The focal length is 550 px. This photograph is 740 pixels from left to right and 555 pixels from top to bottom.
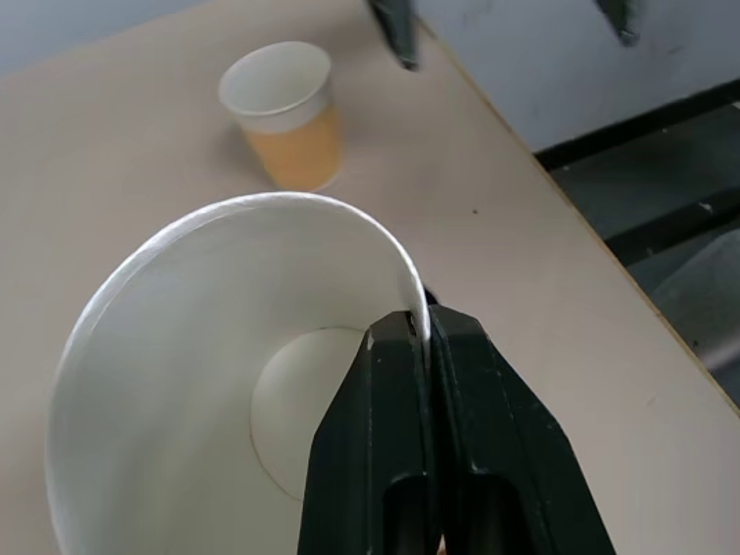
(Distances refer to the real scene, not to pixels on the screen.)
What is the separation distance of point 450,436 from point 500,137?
340 millimetres

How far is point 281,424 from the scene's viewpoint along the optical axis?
0.494 ft

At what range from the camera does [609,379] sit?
28.5cm

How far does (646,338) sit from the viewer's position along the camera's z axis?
0.959ft

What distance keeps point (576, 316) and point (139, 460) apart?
250mm

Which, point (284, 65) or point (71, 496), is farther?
point (284, 65)

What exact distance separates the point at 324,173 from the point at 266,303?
0.237m

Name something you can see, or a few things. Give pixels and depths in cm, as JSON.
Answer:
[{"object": "held cup", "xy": [201, 382], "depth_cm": 13.6}]

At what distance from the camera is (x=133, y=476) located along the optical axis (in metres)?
0.110

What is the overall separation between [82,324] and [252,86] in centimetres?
26.6

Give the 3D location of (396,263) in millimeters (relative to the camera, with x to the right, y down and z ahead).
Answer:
(4, -2, 95)

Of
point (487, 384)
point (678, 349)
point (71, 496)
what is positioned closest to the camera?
point (487, 384)

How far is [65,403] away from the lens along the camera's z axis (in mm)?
99

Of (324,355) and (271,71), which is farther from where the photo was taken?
(271,71)

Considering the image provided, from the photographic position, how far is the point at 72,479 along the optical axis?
0.097 m

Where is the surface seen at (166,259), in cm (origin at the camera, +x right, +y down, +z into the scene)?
(-4.2, -0.4, 11.0)

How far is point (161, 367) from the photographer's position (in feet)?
0.399

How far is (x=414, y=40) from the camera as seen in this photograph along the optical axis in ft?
0.526
